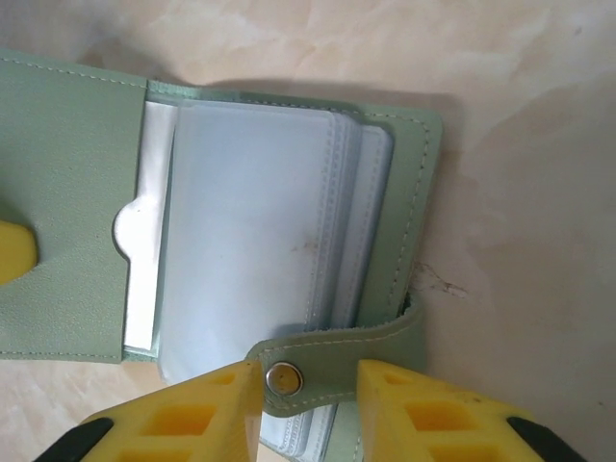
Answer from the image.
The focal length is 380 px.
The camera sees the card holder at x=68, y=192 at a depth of 12.7 centimetres.
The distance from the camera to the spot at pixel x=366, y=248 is 9.0 centimetres.
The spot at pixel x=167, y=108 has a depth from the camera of 12.0 centimetres.
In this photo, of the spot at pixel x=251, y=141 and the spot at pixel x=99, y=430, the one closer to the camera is the spot at pixel x=99, y=430.
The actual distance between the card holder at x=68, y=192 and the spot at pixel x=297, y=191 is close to 8.6 centimetres.
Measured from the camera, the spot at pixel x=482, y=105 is 8.3 centimetres away.
